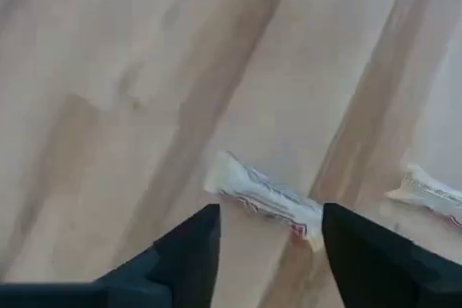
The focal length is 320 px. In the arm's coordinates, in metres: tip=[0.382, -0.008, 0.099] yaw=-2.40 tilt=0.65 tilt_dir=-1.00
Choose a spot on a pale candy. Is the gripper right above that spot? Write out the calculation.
Pale candy: at (264, 198)
Going straight down, the gripper lands at: (243, 239)
Offset right in the picture ≈ 0.014 m
Offset up in the picture ≈ 0.025 m
Picture right, in the arm's axes = (cos(yaw), sin(yaw)) = (cos(-2.40), sin(-2.40)) = (-0.737, -0.675)
Picture up, in the arm's axes = (-sin(yaw), cos(yaw)) = (0.675, -0.737)
Move = offset right · picture right + offset up · picture up = 0.014 · (-0.737, -0.675) + 0.025 · (0.675, -0.737) = (0.007, -0.028) m
Goal = tip + move = (0.382, -0.008) + (0.007, -0.028) = (0.389, -0.036) m
Length of the move = √(0.007² + (-0.028)²) = 0.029 m
Lined up (within 0.02 m)? 0.029 ≥ 0.02, so no
